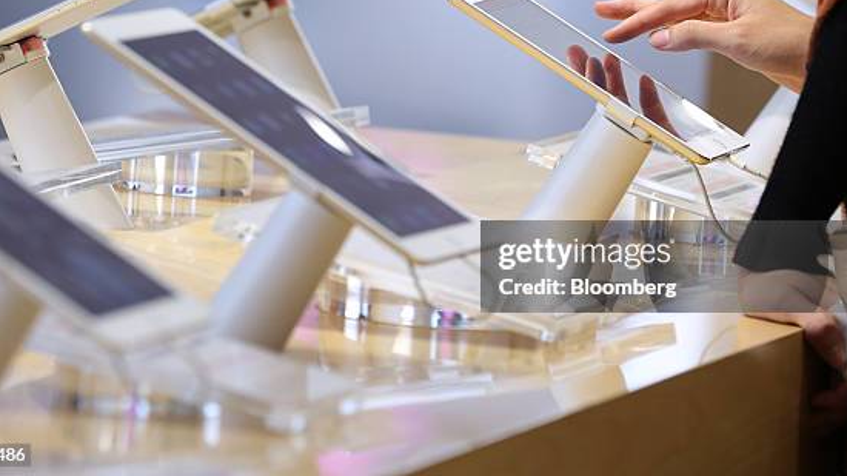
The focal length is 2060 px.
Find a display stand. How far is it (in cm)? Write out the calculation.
Location: (51, 134)
Opposite edges: (8, 70), (111, 227)
Apparent span = √((111 - 8)² + (227 - 70)²) = 188 px
Actual span ≈ 13.8 cm
Depth = focal length · actual span / apparent span = 2060 · 13.8 / 188 = 151.2 cm
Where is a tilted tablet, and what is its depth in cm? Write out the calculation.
Location: (287, 133)
Opposite edges: (114, 16), (475, 250)
Apparent span = √((475 - 114)² + (250 - 16)²) = 430 px
Actual span ≈ 23.1 cm
Depth = focal length · actual span / apparent span = 2060 · 23.1 / 430 = 110.7 cm
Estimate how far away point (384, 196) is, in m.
1.108
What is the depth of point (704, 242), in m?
1.444
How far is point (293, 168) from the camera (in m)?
1.088
